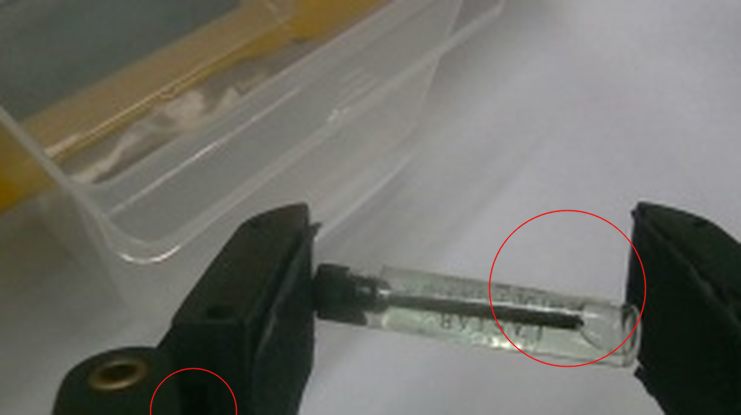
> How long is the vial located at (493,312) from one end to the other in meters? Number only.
0.044
